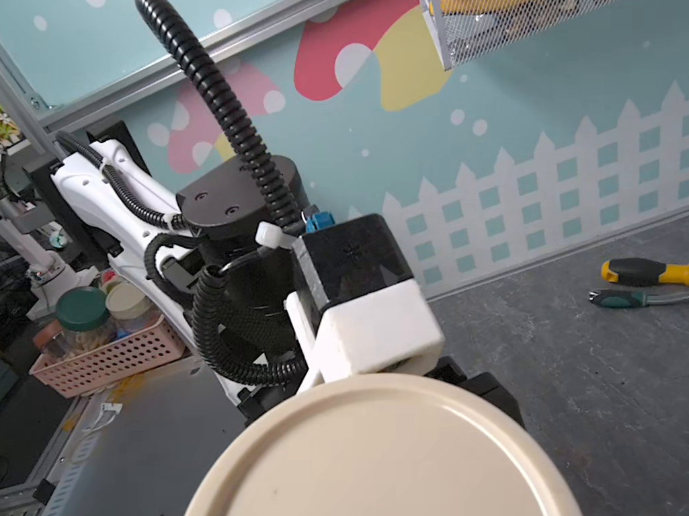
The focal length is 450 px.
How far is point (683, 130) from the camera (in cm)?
67.0
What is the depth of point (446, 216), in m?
0.732
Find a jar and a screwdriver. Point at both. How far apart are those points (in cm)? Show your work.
Jar: pixel (80, 307), depth ≈ 77.0 cm
Screwdriver: pixel (623, 271), depth ≈ 58.5 cm
Offset in the image plane ≈ 82.0 cm
Depth offset = 77.0 − 58.5 = 18.5 cm
Straight-line distance = √(offset in the image plane² + depth offset²) = √(82.0² + 18.5²) = 84.1 cm
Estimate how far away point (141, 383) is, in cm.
85.7
